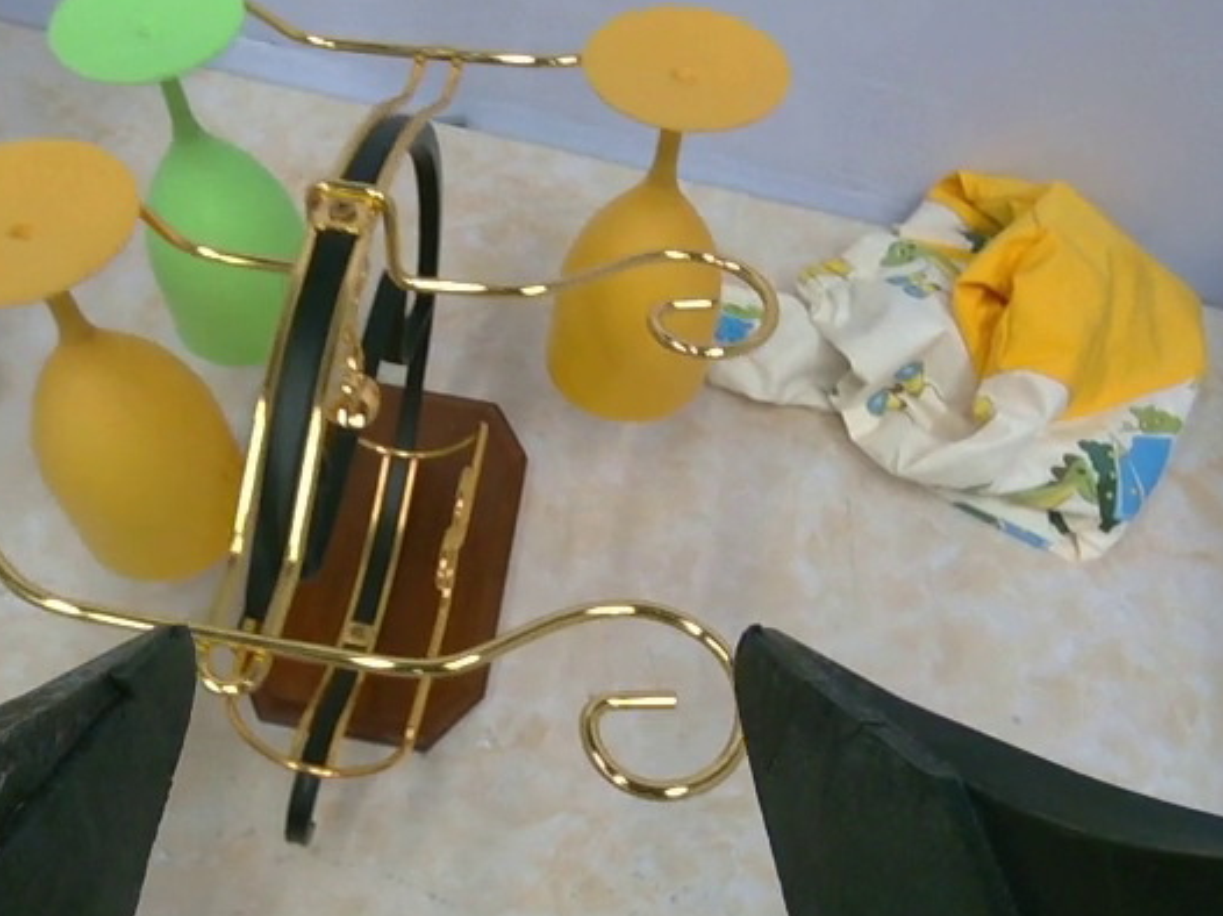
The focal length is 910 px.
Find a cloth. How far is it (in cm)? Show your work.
Pixel: (996, 345)
Endpoints: (837, 258), (1179, 431)
Span in the image = √((1179 - 837)² + (431 - 258)²) = 383 px
Actual span ≈ 22.4 cm
Distance from the camera = focal length × actual span / span in the image = 910 × 22.4 / 383 = 53.2 cm
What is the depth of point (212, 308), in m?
0.44
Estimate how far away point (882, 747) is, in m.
0.10
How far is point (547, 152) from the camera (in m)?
0.67
